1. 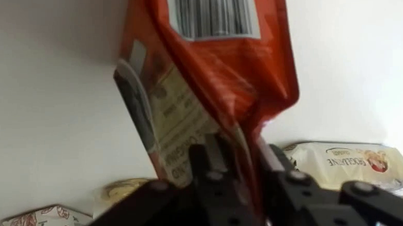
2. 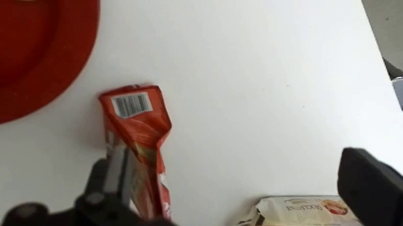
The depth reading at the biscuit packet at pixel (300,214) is 623 millimeters.
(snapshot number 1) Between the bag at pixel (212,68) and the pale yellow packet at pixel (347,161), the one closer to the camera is the bag.
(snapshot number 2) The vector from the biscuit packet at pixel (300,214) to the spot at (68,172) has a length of 370 millimeters.
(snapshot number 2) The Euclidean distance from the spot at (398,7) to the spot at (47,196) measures 1619 millimeters.
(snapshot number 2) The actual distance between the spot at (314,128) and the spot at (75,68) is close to 351 millimeters.
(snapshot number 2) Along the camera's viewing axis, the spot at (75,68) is 382 millimeters out.
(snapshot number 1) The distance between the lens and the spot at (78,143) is 333 millimeters.
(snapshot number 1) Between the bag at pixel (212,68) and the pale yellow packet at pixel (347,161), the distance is 375 millimeters.
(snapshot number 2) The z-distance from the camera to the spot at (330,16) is 453 millimeters.
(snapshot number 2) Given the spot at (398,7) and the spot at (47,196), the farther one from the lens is the spot at (398,7).
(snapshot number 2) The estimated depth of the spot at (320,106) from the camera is 541 millimeters.
